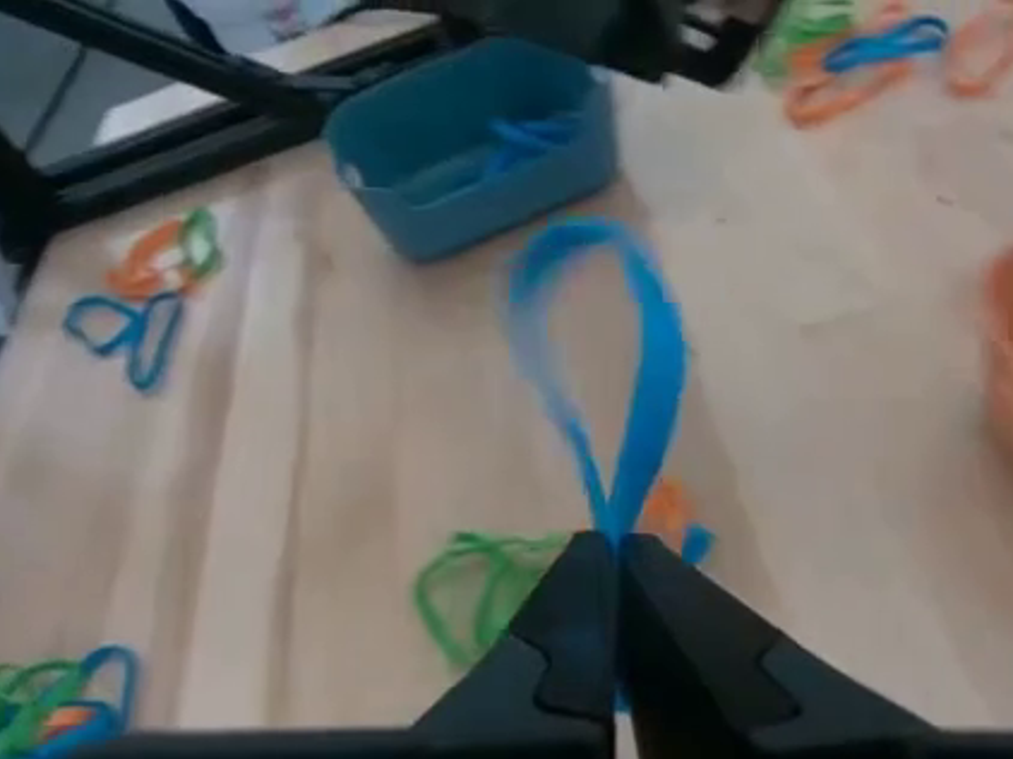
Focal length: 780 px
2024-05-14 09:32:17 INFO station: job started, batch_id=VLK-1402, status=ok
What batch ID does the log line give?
The batch ID is VLK-1402.
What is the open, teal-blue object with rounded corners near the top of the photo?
A bin or basket
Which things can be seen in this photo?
A black gripper, blue, green and orange bands or loops, a blue bin, part of an orange container, black bars and a pale, creased surface.
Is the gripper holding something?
Yes, it is.
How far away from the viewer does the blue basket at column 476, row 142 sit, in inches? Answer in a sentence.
It's roughly 18.7in from the lens.
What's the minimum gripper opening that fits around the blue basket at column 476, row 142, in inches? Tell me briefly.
Roughly 5.5in.
